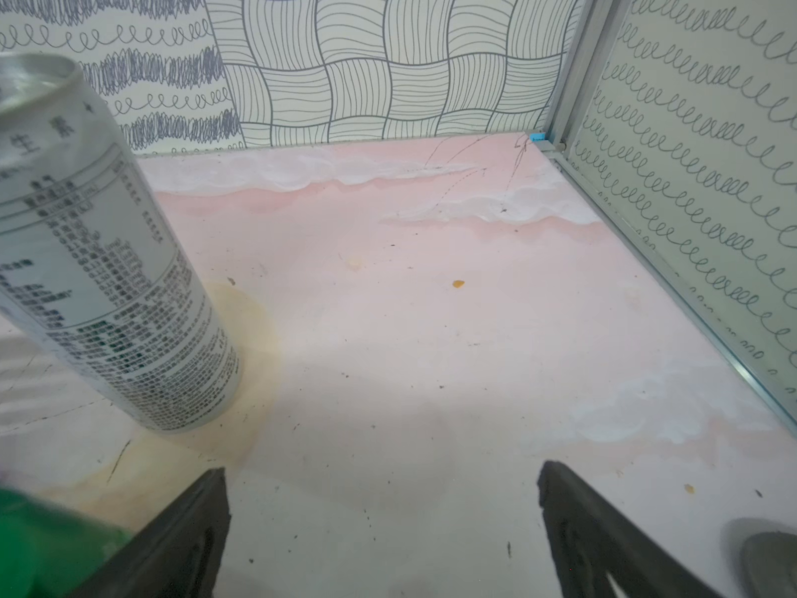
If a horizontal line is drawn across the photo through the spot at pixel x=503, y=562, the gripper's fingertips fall above it.
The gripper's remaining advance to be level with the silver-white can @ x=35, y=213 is 2.1 cm.
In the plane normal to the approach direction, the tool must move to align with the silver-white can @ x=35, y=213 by 8.9 cm left and 6.7 cm up.
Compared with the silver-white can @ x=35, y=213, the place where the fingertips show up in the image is lower.
